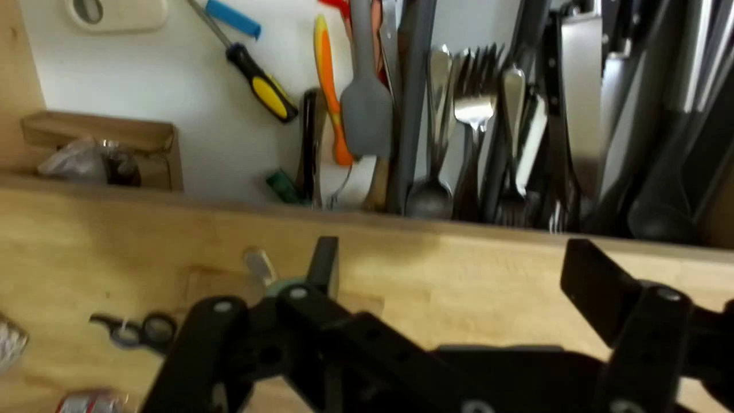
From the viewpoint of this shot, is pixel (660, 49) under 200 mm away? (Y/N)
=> N
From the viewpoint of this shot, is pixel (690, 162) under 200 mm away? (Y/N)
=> N
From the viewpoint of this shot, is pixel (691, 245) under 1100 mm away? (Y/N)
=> Y
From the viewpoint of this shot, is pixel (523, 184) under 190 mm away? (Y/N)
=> N
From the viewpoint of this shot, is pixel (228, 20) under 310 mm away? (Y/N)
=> N
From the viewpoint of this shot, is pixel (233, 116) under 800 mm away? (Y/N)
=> Y
